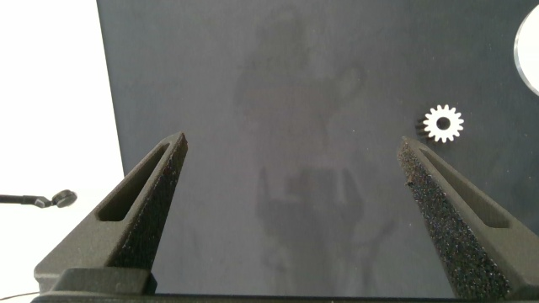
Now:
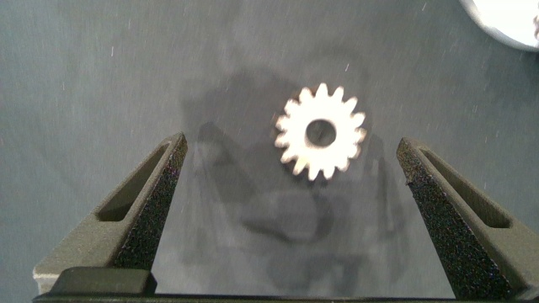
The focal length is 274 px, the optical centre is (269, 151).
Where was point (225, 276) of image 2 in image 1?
[376, 186]
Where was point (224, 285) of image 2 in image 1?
[374, 190]
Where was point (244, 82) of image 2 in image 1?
[408, 101]
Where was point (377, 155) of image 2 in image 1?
[466, 146]
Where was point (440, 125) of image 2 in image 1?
[504, 140]
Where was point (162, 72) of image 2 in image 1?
[375, 91]
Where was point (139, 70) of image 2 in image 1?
[366, 88]
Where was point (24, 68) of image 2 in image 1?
[325, 80]
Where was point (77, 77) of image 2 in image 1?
[342, 86]
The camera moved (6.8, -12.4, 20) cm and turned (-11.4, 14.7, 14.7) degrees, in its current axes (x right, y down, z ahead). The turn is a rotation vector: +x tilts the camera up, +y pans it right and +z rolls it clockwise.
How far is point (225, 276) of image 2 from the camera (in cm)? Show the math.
Match in image 1: (376, 186)
Lens distortion: small
Without the rotation = (376, 186) rotated by (11.4, -14.7, -14.7) degrees = (300, 113)
Shift in y = 113 − 276 = -163 px
Pixels from centre = 113 − 151 = -38 px
Depth = (focal length × move down − pixels from centre × move ahead) ÷ shift = (274 × (-12.4) − (-38) × 20) ÷ (-163) = (-3397.6 − (-760)) ÷ (-163) = -2637.6 ÷ (-163) = 16.2 cm
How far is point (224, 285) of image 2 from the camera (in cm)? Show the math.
Match in image 1: (374, 190)
Lens distortion: small
Without the rotation = (374, 190) rotated by (11.4, -14.7, -14.7) degrees = (299, 117)
Shift in y = 117 − 285 = -168 px
Pixels from centre = 117 − 151 = -34 px
Depth = (focal length × move down − pixels from centre × move ahead) ÷ shift = (274 × (-12.4) − (-34) × 20) ÷ (-168) = (-3397.6 − (-680)) ÷ (-168) = -2717.6 ÷ (-168) = 16.2 cm
